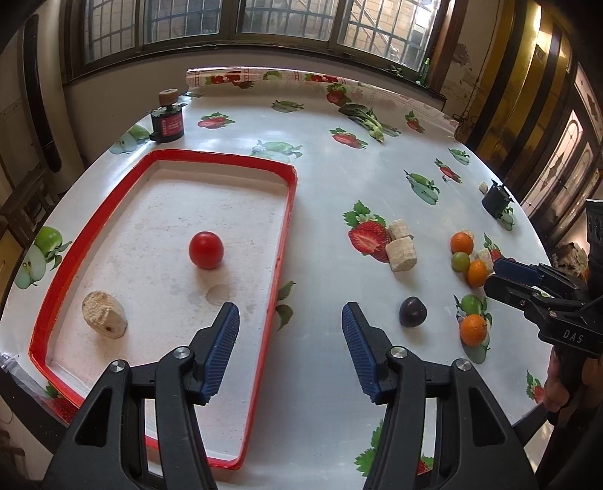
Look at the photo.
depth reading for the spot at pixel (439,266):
9.7 in
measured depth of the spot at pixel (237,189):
10.7 in
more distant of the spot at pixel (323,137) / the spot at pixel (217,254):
the spot at pixel (323,137)
